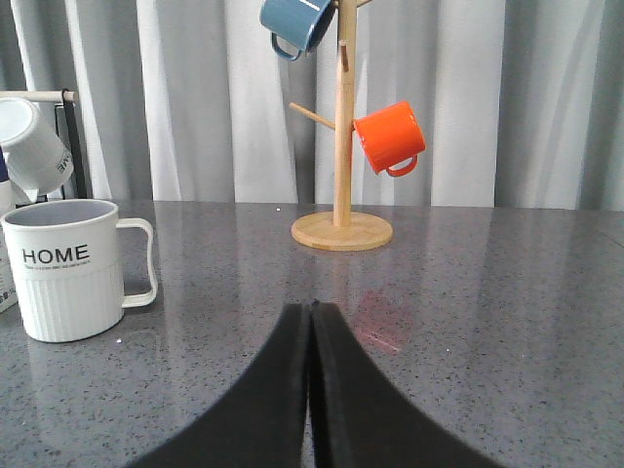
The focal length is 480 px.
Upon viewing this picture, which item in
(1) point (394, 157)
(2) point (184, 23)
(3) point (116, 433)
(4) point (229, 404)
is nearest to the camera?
(4) point (229, 404)

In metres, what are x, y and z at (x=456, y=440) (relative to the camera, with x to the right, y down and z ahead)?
(0.019, 0.028, 0.062)

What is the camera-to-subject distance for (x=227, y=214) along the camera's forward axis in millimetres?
706

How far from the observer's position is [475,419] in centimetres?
29.7

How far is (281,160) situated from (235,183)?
0.291 ft

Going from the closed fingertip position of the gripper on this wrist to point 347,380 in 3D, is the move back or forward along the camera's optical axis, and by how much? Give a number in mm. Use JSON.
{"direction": "back", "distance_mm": 36}

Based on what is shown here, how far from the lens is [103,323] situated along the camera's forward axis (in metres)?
0.39

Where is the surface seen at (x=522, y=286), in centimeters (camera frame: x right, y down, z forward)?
(21.1, 6.3, 47.8)

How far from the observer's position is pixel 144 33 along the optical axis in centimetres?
69.8

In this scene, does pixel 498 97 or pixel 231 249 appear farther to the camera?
pixel 498 97

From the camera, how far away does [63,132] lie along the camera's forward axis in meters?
0.64

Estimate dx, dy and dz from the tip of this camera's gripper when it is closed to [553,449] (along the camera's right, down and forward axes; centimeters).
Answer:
(13.5, 9.6, 15.7)

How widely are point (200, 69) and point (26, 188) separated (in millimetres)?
310

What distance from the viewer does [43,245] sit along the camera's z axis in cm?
34.8

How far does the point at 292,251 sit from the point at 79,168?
32.0 cm

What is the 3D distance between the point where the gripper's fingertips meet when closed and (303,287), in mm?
360

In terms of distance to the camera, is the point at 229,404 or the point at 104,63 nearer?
the point at 229,404

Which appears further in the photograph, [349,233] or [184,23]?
[184,23]

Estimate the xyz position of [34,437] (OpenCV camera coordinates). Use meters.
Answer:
(-0.159, 0.125, 0.281)

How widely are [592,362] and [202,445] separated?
0.37m

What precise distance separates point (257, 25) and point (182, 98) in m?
0.16

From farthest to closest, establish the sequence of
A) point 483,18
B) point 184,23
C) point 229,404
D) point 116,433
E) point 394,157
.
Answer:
point 184,23 → point 483,18 → point 394,157 → point 116,433 → point 229,404

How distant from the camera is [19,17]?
27.56 inches

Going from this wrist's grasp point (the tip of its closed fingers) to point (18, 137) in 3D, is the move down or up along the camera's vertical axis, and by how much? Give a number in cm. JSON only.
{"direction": "up", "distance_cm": 12.6}

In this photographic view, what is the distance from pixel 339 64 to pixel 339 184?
0.14 m

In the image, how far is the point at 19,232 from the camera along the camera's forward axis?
345 millimetres

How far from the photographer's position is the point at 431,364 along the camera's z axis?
351mm
